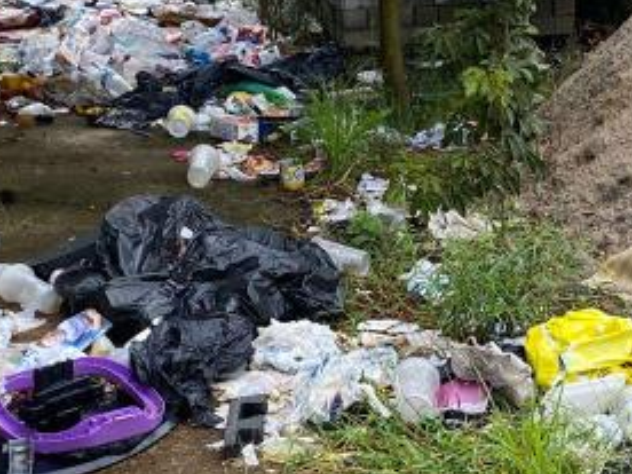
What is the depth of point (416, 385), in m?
5.059
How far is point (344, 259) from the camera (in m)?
6.305
